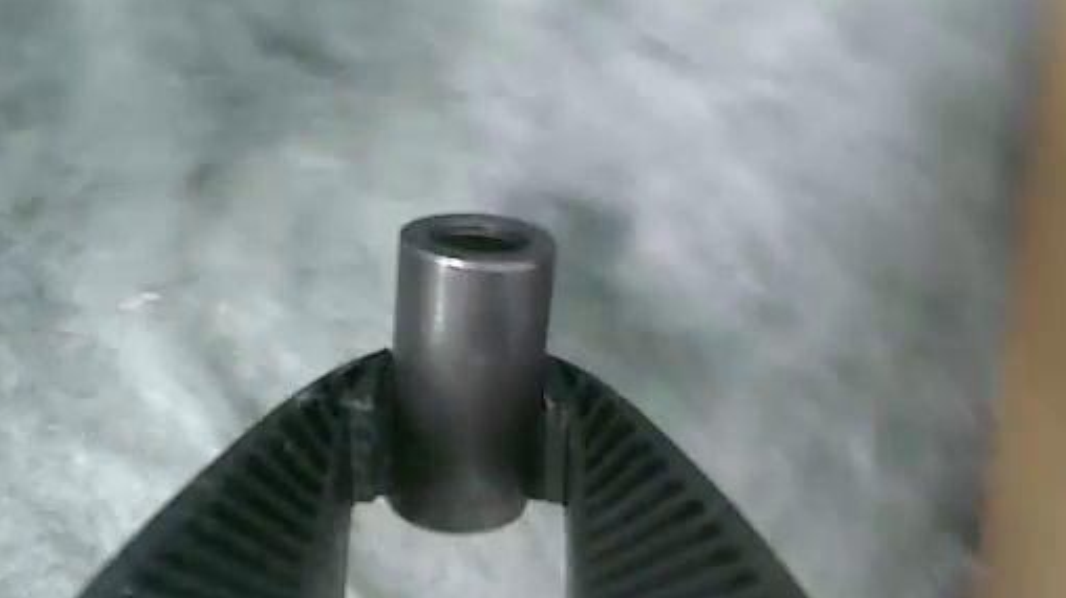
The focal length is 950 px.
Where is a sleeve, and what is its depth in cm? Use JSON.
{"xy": [475, 326], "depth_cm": 11.3}
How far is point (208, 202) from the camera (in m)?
0.15
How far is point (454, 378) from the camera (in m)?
0.12
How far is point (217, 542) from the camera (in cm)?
9.5
